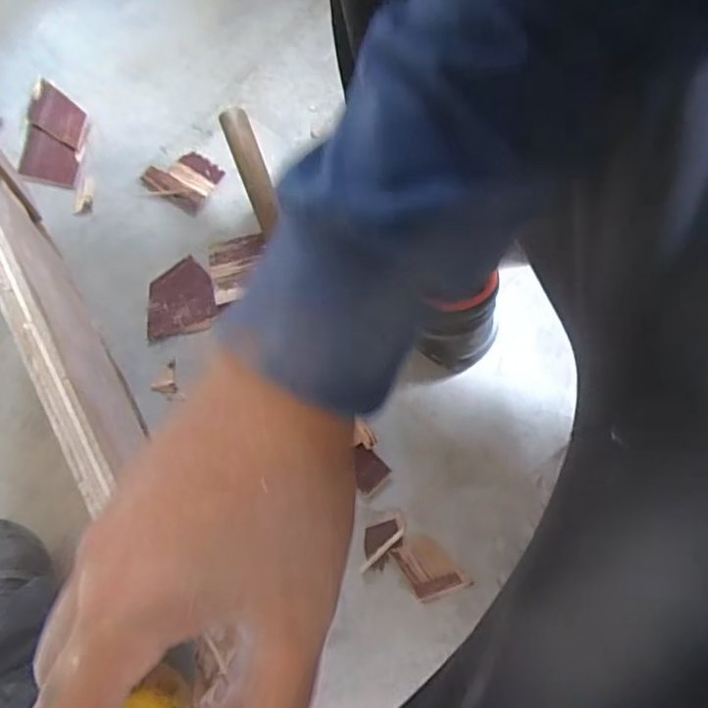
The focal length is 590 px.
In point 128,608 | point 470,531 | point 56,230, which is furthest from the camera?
point 56,230

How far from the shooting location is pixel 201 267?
2.241 feet

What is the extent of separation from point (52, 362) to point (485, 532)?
1.475 ft

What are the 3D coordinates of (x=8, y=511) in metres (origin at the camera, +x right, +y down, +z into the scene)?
(-0.356, 0.162, 0.607)

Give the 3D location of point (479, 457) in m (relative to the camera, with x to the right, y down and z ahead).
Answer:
(0.133, 0.110, 0.628)

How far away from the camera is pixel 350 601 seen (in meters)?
0.581

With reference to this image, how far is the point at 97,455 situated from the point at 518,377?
44.5cm

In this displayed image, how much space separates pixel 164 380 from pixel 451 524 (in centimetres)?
34.5

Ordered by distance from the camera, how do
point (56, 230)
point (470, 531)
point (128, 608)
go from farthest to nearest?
point (56, 230), point (470, 531), point (128, 608)

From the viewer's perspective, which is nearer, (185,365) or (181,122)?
(185,365)

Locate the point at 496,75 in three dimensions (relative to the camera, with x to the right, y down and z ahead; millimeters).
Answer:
(40, -79, 166)

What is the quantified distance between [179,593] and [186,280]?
1.808 feet

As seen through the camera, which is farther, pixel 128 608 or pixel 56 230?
pixel 56 230

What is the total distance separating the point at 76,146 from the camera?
0.730 metres

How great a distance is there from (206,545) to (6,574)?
433 millimetres

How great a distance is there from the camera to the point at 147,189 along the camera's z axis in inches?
28.08

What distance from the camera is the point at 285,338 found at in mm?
176

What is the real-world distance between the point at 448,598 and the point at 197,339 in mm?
383

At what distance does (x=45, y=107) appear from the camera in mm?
751

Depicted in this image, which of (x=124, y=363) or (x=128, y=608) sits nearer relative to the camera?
(x=128, y=608)

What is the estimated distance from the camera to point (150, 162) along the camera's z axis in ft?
2.416

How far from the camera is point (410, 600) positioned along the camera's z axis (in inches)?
23.05

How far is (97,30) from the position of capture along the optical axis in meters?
0.786
